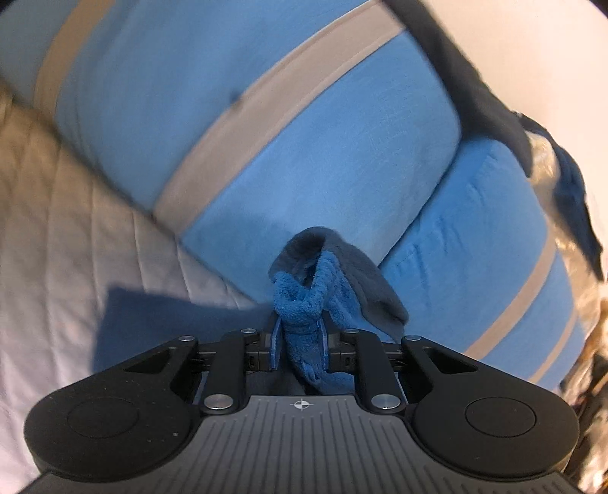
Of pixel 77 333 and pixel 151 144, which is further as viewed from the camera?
pixel 151 144

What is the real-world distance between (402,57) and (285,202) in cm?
16.2

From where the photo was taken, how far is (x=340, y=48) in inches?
6.64

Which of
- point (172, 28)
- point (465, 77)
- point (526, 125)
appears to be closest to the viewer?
point (172, 28)

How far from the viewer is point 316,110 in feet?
0.603

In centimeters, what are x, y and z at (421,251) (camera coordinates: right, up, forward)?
(11.7, 0.2, 25.7)

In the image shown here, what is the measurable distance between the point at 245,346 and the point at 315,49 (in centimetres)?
19.7

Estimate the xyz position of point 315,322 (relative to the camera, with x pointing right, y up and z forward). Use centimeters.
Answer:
(0.6, -3.1, 12.3)

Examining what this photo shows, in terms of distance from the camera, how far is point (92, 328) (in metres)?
0.147

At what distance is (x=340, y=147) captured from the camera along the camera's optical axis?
19.8 centimetres

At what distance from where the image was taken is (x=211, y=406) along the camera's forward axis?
0.057 meters

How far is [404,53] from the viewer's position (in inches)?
7.19

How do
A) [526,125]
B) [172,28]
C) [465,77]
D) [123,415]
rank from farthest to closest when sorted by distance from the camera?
[526,125] > [465,77] > [172,28] > [123,415]

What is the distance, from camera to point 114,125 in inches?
6.60

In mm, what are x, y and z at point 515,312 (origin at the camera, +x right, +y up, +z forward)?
(268, -74, 271)

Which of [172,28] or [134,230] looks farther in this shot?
[134,230]

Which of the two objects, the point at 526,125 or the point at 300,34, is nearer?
the point at 300,34

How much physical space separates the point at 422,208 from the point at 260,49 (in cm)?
20.8

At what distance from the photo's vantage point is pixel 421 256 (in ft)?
0.844

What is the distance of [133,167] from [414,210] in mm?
254

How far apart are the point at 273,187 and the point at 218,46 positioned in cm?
11.6

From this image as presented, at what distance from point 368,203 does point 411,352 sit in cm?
15.7

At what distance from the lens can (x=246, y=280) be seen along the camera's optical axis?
24.1 cm
